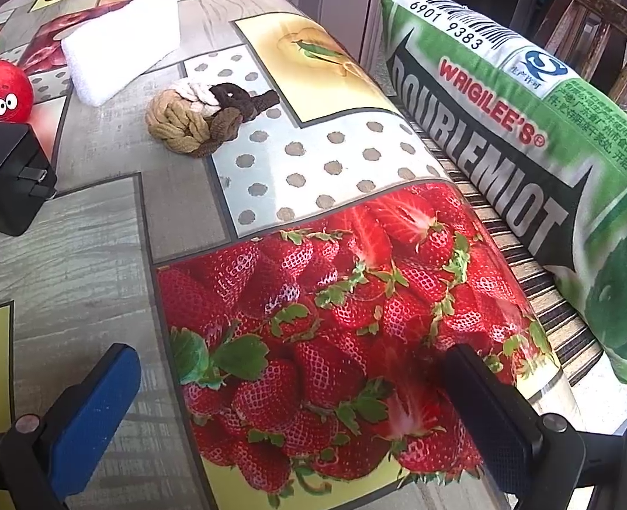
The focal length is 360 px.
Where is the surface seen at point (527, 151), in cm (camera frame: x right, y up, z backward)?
(24.2, 11.3, -34.2)

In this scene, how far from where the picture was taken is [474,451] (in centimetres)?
9.8

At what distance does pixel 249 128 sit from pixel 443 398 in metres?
0.152

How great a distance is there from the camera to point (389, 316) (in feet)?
0.410

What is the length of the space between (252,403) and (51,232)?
0.385 ft

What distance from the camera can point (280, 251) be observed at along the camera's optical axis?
0.455ft

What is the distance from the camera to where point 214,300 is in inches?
4.95

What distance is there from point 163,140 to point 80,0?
1.259 feet

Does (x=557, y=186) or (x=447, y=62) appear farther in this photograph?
(x=447, y=62)

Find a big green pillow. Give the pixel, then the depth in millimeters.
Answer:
[588,185], 278 millimeters

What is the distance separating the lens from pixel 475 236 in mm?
147

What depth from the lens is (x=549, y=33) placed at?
0.409m

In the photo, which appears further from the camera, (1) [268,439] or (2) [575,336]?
(2) [575,336]

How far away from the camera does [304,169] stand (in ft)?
0.530

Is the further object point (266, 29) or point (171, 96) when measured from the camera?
point (266, 29)

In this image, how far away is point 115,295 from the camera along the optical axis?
0.122 metres

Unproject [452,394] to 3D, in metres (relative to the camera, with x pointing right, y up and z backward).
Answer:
(0.044, -0.044, -0.102)

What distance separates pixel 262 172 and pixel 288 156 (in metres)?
0.016
